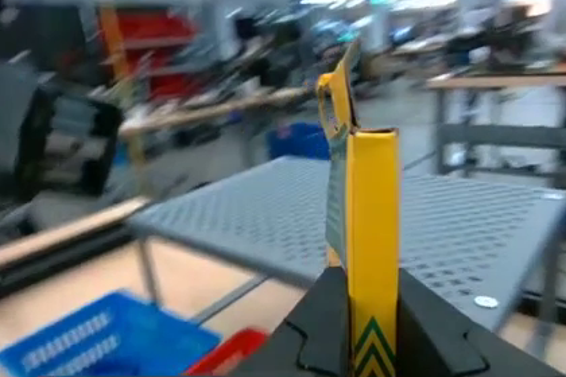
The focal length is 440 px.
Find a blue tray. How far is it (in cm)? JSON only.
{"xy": [119, 338], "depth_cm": 42.8}
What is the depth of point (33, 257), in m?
0.61
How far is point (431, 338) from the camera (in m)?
0.07
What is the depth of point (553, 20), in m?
2.43
